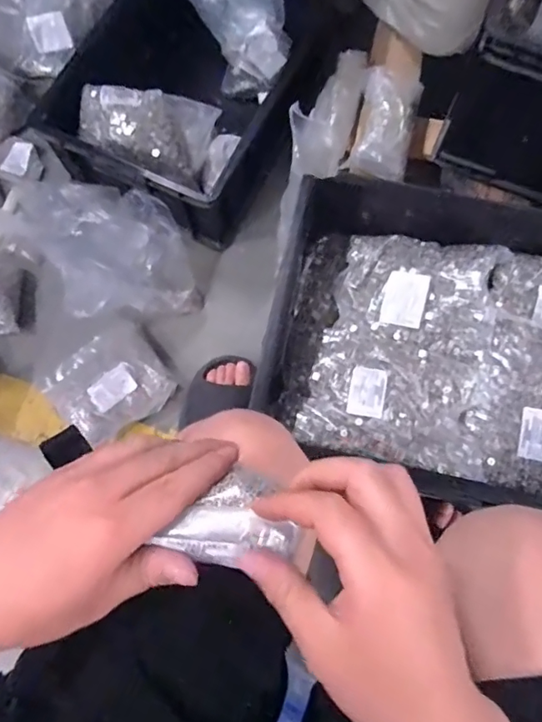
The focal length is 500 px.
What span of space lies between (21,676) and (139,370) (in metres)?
0.518

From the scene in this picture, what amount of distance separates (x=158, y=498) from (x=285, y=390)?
0.358m

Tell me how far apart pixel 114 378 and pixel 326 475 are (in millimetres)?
619

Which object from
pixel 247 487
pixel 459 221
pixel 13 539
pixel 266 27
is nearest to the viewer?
pixel 13 539

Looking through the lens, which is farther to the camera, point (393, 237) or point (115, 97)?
point (115, 97)

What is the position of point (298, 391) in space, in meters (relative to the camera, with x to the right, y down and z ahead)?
(0.035, 0.038, 0.614)

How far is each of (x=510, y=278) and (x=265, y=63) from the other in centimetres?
62.4

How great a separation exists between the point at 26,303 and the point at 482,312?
746mm

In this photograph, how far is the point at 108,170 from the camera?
2.829ft

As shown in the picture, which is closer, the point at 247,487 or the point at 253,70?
the point at 247,487

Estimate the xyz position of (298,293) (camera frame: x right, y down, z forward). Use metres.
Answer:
(0.037, -0.093, 0.676)

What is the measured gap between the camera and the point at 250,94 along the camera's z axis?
0.991 metres

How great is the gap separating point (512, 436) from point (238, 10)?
875 mm

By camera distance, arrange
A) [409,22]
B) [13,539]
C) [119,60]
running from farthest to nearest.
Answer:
[119,60], [409,22], [13,539]

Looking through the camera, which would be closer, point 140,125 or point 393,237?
point 393,237

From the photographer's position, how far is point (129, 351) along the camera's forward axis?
2.788ft

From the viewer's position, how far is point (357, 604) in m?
0.230

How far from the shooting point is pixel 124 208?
0.879 meters

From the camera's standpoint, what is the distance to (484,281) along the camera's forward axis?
65.0cm

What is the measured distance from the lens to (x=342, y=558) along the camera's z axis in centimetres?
23.5

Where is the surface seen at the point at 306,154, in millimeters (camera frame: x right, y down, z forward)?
(59, -341, 818)

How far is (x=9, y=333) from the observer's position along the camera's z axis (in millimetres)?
863

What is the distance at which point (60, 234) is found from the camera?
2.889ft
